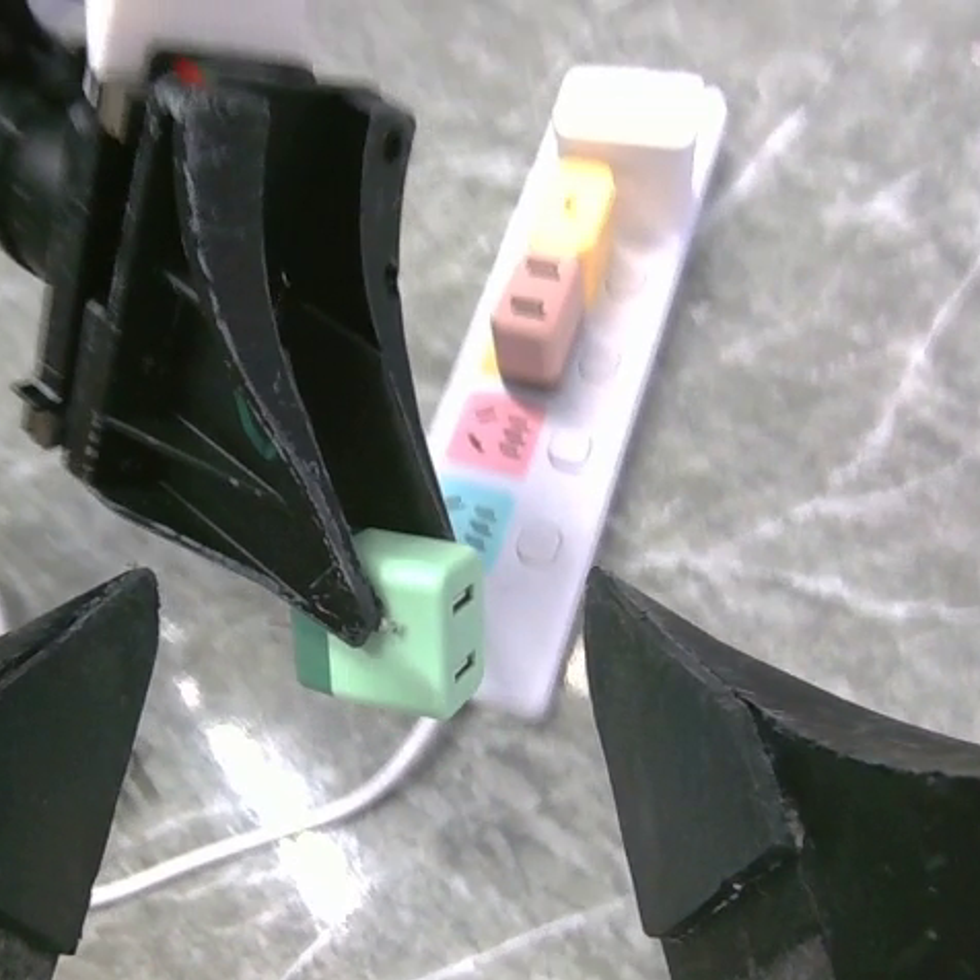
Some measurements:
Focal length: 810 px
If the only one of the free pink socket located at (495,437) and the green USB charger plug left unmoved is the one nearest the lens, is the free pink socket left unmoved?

no

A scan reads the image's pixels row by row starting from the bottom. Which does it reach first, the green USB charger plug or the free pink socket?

the green USB charger plug

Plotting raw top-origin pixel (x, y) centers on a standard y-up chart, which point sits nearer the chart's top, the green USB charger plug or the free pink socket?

the green USB charger plug

